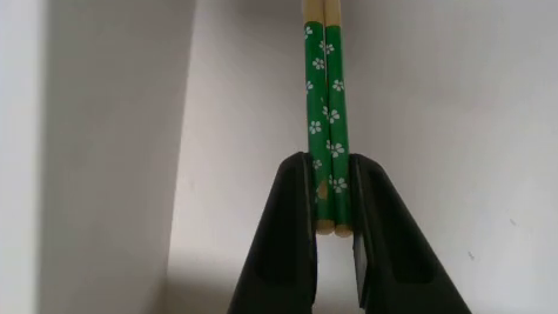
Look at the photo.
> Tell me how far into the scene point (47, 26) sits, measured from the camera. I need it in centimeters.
~14.2 centimeters
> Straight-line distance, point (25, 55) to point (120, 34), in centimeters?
~5.4 centimeters
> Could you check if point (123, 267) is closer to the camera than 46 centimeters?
yes
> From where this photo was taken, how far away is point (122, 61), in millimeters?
~192 millimeters
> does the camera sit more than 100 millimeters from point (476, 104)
yes
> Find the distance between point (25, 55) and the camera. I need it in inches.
~5.5 inches
